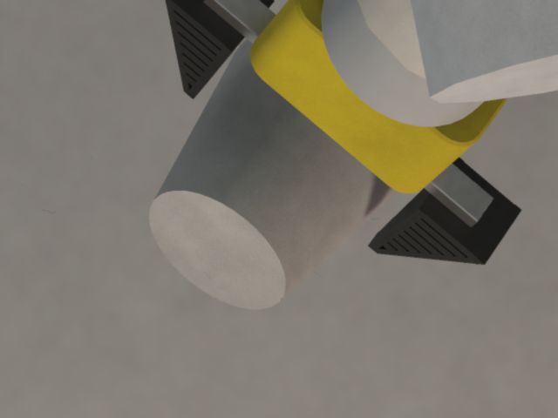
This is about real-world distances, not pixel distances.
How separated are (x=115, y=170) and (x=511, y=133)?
1.042 ft

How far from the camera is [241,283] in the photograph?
793mm

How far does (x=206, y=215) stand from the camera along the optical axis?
0.773 metres

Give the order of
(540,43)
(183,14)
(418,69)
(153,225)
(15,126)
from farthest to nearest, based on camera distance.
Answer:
(15,126) → (153,225) → (183,14) → (418,69) → (540,43)

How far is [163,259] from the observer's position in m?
1.610

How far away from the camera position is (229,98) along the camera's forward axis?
2.607 ft

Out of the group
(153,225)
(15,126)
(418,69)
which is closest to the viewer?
(418,69)

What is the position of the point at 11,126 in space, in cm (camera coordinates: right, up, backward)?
(-21.4, 6.6, -161.7)

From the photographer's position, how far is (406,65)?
0.649 m

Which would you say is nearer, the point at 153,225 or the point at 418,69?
the point at 418,69

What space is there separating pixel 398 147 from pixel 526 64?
0.149 m

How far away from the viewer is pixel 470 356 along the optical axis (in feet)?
5.263

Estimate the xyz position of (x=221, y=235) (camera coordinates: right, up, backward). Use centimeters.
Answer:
(-2.2, -1.0, -77.7)

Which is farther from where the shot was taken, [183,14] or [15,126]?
[15,126]

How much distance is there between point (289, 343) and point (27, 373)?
210mm

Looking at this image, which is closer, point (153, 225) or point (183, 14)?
point (183, 14)

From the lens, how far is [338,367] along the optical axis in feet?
5.262

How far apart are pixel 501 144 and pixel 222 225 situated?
0.868m

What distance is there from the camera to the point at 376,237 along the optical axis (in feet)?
2.605

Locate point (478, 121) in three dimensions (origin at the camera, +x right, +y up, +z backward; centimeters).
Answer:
(7.0, 3.1, -70.7)

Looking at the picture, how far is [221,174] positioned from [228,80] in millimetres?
54

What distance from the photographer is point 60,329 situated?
160.6 centimetres

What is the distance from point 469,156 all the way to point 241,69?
0.826 metres
